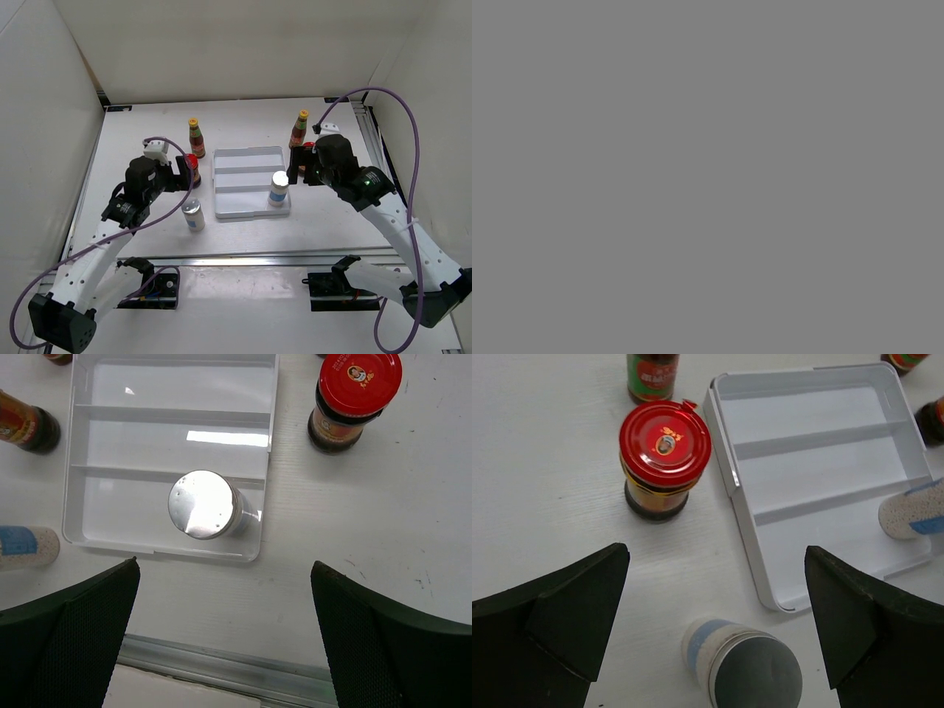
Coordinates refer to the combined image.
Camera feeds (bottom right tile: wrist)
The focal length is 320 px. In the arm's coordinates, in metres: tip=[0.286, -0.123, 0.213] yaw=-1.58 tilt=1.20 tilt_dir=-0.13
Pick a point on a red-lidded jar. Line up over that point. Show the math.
Red-lidded jar: at (664, 443)
Where the gripper would land: (666, 584)
Error right in the image ≈ -0.022 m
Error up in the image ≈ 0.087 m
Image right, in the arm's axes = (cos(yaw), sin(yaw)) = (cos(-1.58), sin(-1.58)) = (-0.009, -1.000)
Image up, in the arm's axes = (-sin(yaw), cos(yaw)) = (1.000, -0.009)
Move = error right · image right + error up · image up = -0.022 · (-0.009, -1.000) + 0.087 · (1.000, -0.009) = (0.087, 0.021) m
New position = tip + move = (0.286, -0.123) + (0.087, 0.021) = (0.373, -0.102) m
Length of the move = √(0.087² + 0.021²) = 0.089 m
Lined up to begin with (within 0.02 m)? 0.089 ≥ 0.02, so no
